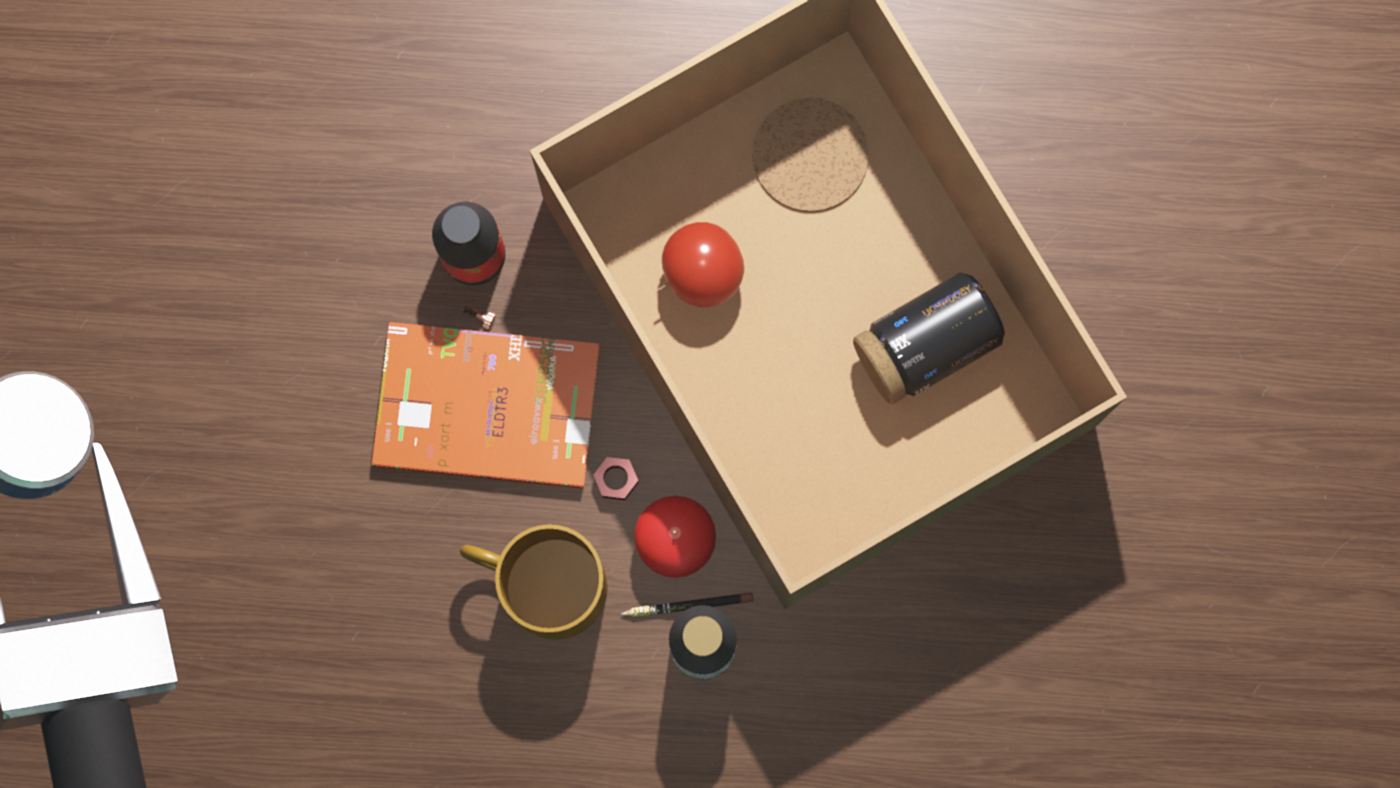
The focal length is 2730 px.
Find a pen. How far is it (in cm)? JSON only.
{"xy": [689, 604], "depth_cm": 223.4}
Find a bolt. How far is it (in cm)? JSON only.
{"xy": [480, 316], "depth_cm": 226.7}
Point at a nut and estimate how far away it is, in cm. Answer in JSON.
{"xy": [606, 468], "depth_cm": 224.1}
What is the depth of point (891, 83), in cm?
225.8
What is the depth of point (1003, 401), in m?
2.26
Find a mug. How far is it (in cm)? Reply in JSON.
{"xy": [547, 580], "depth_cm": 224.1}
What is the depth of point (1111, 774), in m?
2.22
